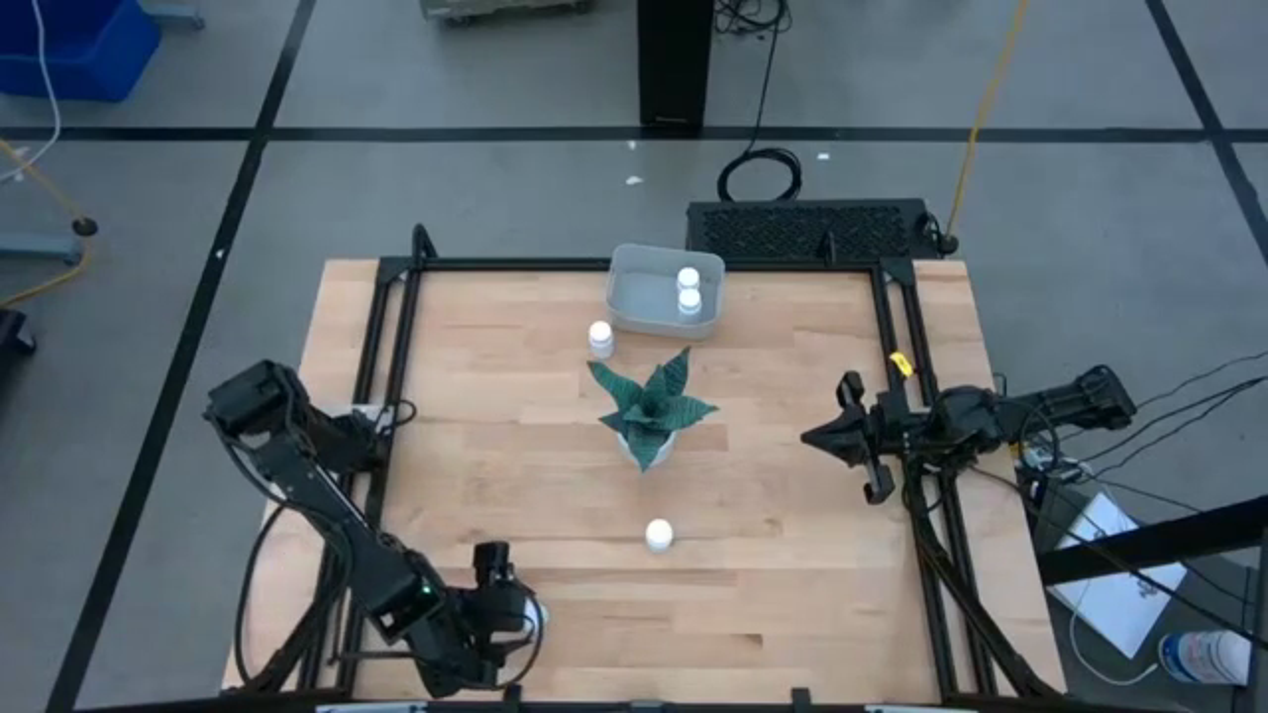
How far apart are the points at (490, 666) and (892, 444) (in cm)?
58.1
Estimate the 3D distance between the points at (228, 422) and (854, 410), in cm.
74.8
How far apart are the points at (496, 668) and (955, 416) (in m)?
0.645
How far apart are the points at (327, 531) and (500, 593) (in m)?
0.222
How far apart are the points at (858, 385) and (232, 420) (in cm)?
75.8
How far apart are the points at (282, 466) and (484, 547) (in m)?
0.302
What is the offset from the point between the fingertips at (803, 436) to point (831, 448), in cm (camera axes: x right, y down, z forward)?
3.8, 1.6, 0.2
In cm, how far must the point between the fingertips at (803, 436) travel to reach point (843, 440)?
5.1
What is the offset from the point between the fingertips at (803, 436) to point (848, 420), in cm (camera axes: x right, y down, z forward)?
5.9, -2.2, -0.7
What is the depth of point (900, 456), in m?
0.864
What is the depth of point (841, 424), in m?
0.847
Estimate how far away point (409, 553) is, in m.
0.709
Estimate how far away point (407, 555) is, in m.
0.707
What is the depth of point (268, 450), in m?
0.633
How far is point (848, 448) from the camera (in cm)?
85.2
